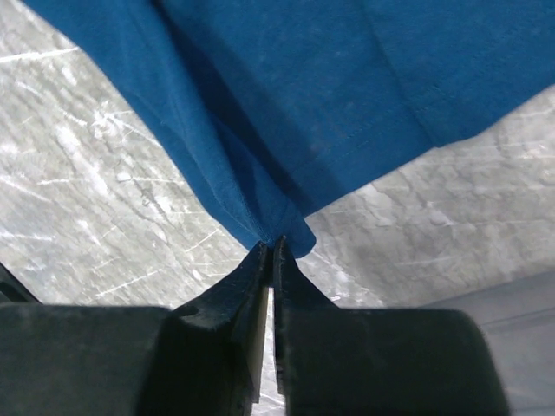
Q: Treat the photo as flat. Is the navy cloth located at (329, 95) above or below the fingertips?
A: Above
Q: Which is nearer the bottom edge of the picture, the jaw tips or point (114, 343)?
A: Point (114, 343)
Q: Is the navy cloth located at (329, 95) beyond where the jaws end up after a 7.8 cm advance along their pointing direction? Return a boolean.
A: False
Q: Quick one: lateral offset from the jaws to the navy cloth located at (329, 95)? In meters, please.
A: 0.025 m to the right
